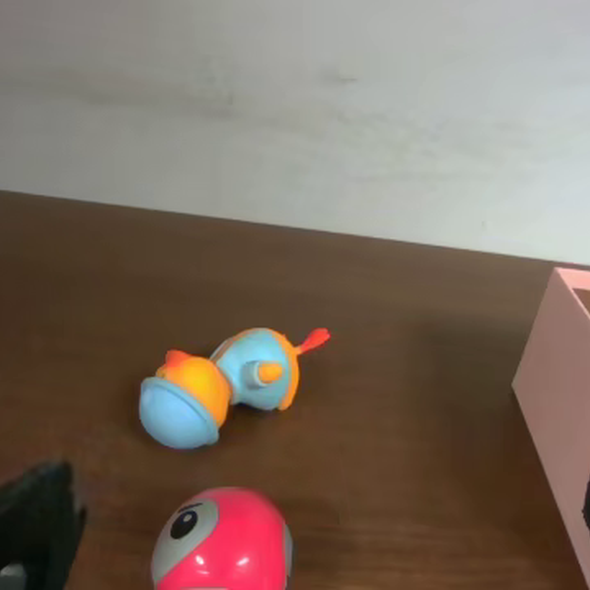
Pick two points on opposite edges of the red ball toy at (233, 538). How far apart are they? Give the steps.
Physical size: about 5.6 cm
Endpoints: (158, 538), (290, 538)
Size in pixels = 290 - 158 = 132 px
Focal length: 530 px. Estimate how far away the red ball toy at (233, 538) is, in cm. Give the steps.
Depth = focal length * physical size / size in pixels = 530 * 5.6 / 132 = 22.5 cm
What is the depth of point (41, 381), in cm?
35.9
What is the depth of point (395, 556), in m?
0.28
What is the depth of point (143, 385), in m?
0.31
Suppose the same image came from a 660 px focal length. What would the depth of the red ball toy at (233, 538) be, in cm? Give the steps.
Depth = focal length * physical size / size in pixels = 660 * 5.6 / 132 = 28.0 cm
